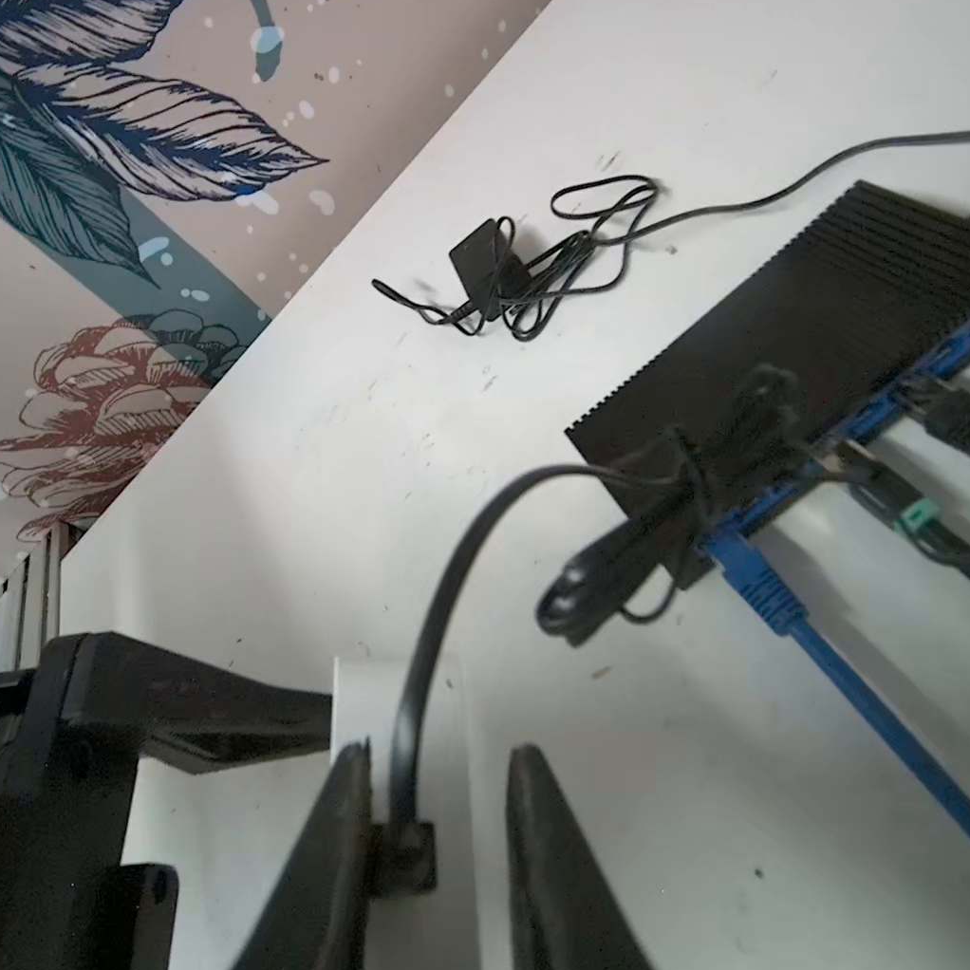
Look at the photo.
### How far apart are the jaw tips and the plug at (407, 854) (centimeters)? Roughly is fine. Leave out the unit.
1

